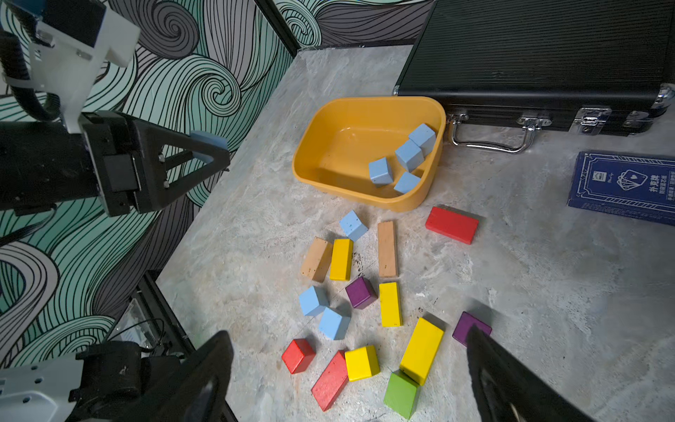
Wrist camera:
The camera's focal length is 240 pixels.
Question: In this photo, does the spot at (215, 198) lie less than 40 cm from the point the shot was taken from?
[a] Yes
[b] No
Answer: b

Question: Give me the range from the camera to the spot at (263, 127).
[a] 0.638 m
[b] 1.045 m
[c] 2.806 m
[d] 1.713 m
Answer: a

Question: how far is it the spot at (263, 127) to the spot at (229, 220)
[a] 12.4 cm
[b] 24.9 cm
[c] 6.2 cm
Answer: b

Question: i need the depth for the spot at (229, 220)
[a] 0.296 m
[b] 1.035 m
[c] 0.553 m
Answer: c

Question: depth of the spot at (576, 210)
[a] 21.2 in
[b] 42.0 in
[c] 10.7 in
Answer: c

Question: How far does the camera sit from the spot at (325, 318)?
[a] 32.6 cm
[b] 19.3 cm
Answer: a

